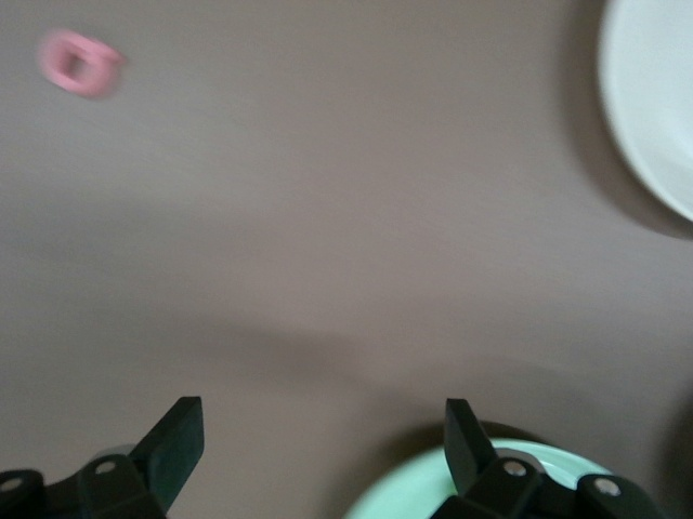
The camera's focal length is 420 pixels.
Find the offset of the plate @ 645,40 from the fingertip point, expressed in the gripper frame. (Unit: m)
0.173 to the right; 0.179 up; 0.081 forward
